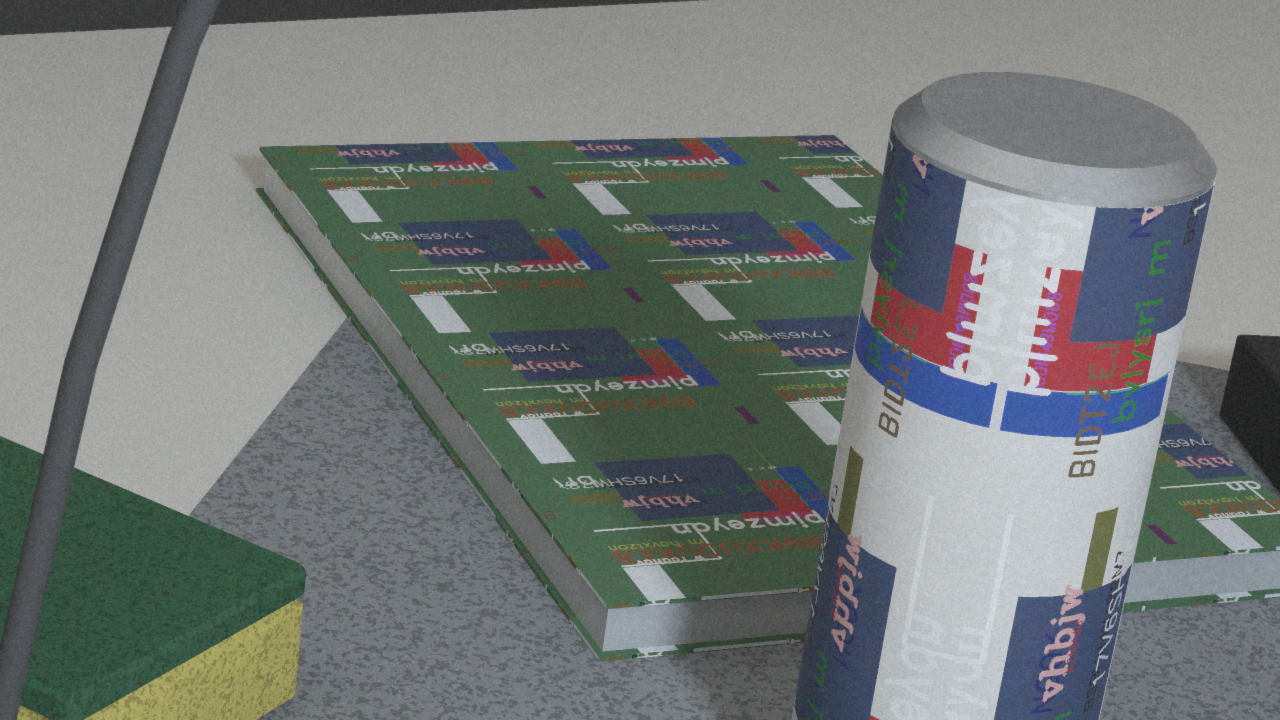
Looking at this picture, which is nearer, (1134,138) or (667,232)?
(1134,138)

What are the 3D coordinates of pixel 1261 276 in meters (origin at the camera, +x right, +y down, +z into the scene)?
(0.170, -0.023, 0.811)

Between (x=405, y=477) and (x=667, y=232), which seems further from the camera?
(x=667, y=232)

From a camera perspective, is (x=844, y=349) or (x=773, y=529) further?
(x=844, y=349)

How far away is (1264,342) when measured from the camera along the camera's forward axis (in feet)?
2.312

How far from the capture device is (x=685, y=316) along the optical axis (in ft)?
2.301

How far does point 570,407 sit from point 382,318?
6.4cm

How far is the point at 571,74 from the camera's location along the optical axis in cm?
89.6

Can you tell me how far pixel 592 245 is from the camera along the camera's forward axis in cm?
73.5

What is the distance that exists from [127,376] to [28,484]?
0.381ft

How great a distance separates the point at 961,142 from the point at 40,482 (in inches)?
8.30

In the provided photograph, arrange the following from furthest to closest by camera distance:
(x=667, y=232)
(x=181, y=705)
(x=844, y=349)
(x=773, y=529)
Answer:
1. (x=667, y=232)
2. (x=844, y=349)
3. (x=773, y=529)
4. (x=181, y=705)

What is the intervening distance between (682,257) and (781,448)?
0.350 ft

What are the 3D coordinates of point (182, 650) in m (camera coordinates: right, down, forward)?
(-0.078, 0.049, 0.505)

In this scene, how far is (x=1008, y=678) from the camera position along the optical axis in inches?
19.39

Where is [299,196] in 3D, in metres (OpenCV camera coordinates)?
(-0.085, -0.041, 0.741)

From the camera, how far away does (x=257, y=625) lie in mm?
525

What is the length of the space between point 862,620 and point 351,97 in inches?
15.46

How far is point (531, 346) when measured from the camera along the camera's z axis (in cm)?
67.4

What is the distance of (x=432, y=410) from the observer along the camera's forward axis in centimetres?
65.9

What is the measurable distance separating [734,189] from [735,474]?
173 mm

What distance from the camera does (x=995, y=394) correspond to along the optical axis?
1.550 feet

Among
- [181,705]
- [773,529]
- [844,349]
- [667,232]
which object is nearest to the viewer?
[181,705]
